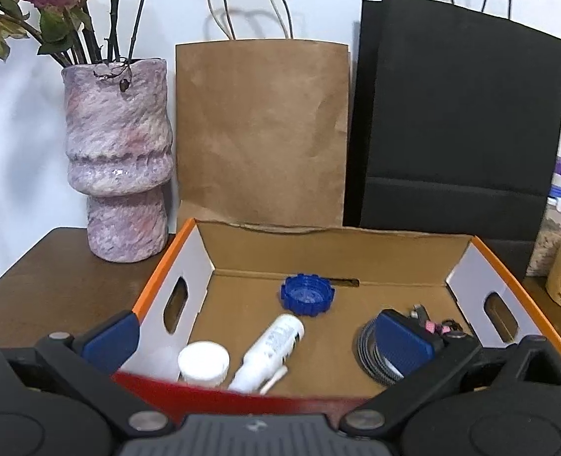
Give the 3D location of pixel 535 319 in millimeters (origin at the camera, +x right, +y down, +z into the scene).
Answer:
(223, 80, 260)

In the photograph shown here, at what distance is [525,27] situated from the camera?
30.6 centimetres

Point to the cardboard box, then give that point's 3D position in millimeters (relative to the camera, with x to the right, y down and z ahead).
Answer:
[365,258], at (95, 34, 409)

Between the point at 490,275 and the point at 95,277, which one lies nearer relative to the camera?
the point at 490,275

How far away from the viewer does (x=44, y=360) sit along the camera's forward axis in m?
0.07

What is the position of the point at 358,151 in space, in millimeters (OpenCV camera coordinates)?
(89, -87, 409)

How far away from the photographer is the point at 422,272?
41.5cm

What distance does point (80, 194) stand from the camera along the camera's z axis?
0.51m

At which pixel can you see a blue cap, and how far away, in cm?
(306, 293), 36.5 cm

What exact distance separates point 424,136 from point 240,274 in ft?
0.84

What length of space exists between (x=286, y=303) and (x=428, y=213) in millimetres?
188

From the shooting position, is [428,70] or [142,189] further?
[142,189]

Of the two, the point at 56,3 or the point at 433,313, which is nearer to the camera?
the point at 56,3

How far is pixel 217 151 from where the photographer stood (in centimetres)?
42.4

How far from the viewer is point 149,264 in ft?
1.43

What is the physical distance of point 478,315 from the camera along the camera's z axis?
1.121 feet

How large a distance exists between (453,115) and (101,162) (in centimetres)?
38.0

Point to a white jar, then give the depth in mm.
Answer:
[203, 362], 277 mm

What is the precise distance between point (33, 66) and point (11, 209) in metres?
0.26

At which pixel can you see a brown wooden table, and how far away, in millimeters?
(27, 283), 367 millimeters

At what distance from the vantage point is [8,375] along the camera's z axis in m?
0.06

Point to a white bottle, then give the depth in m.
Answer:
(273, 350), 0.280 m
